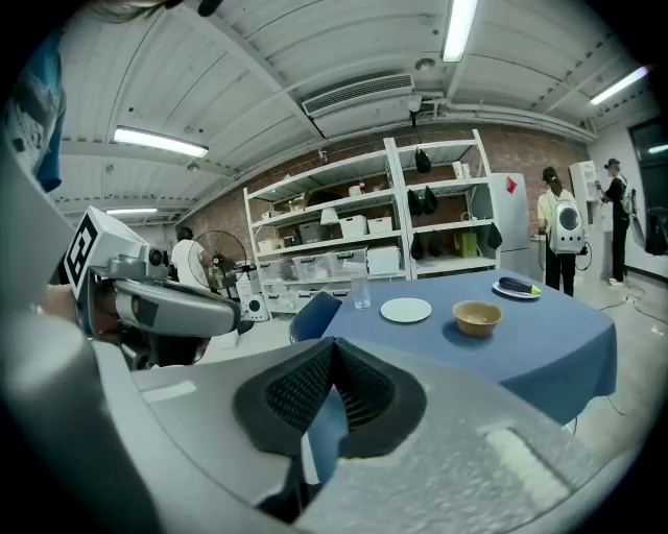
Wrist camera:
(1) farther from camera: the point at [260, 207] than the point at [439, 242]? Reply YES or NO.
Solution: YES
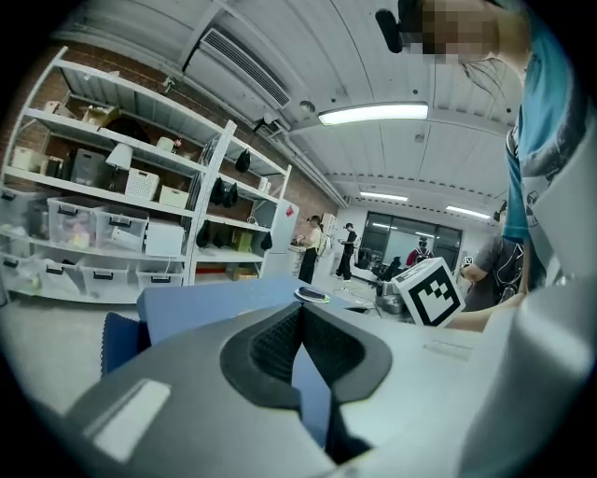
(2) farther from camera: the point at [193, 252] than the point at [423, 178]? Reply YES or NO.
Solution: NO
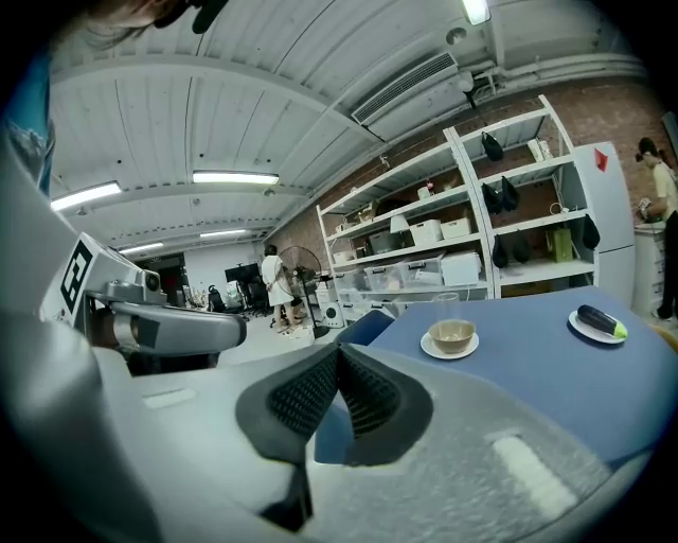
(3) farther from camera: the point at [302, 302] than the point at [384, 169]? Reply YES or NO.
Solution: YES
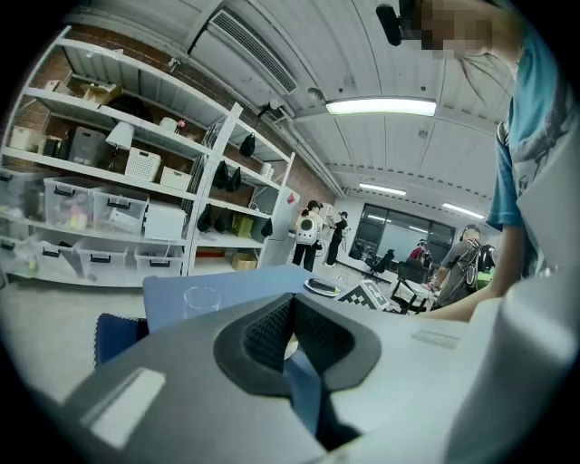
(4) farther from camera: the point at [244, 162] than the point at [219, 222]? Reply YES or NO.
Solution: YES
